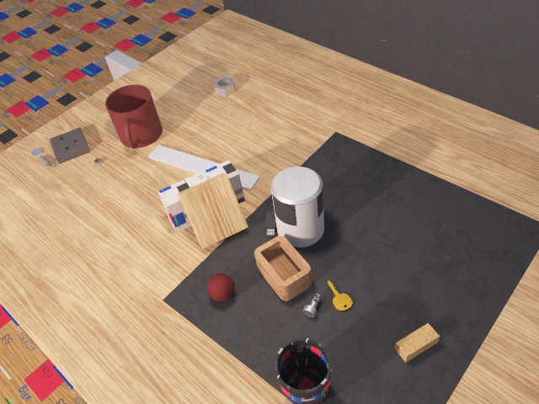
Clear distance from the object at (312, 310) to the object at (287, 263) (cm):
2.0
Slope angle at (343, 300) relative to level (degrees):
1
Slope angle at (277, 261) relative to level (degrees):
1
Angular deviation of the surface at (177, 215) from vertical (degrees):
0
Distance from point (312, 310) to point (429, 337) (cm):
15.5
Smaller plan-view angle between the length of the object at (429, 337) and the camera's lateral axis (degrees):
29
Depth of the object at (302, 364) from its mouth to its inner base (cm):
7.1
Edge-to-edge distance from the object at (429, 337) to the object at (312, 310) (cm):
11.2
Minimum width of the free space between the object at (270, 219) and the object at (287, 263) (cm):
2.8
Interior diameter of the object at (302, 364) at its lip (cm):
6.0
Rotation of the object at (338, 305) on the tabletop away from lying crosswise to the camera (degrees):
65
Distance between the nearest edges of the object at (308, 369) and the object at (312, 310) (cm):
7.0
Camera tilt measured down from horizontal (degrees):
49
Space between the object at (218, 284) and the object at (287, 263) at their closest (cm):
4.4
